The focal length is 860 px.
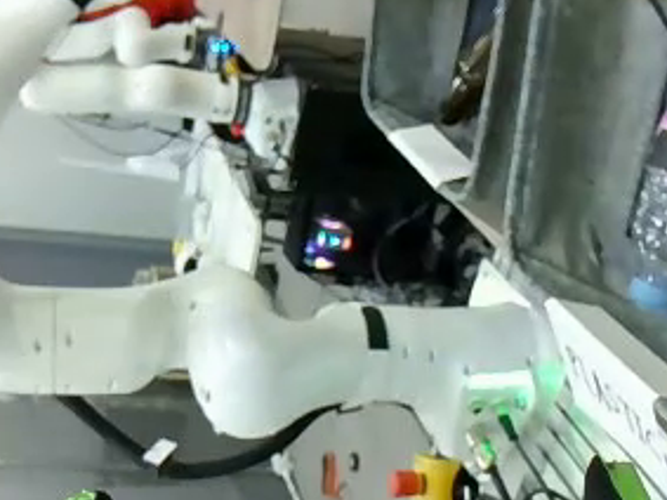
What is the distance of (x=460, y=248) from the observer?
2435 millimetres

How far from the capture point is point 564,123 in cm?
56.4

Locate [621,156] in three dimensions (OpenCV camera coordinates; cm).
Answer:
(19.8, -6.6, 56.7)

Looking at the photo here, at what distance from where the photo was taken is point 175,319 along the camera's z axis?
797 millimetres

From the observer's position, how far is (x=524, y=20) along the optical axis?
587mm

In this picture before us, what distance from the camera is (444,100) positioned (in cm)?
84.2

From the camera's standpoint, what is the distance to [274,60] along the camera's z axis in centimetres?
190.5

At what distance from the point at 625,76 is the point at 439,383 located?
445 mm

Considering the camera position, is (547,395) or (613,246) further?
(547,395)

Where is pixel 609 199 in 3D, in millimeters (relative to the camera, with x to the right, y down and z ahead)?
(192, -37, 575)

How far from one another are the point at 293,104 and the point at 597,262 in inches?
59.00

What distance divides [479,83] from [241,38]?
1.39m

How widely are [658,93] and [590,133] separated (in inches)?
2.20

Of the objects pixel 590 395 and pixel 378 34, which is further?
pixel 378 34

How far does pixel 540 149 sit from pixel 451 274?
191.9 cm

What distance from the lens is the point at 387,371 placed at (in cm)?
87.8

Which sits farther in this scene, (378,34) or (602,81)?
(378,34)

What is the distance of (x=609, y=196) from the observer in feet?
1.89

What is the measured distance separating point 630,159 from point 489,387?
1.320 feet

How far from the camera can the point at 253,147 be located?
209.1 cm

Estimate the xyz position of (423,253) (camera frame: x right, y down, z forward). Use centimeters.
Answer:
(25.2, 0.9, 239.8)
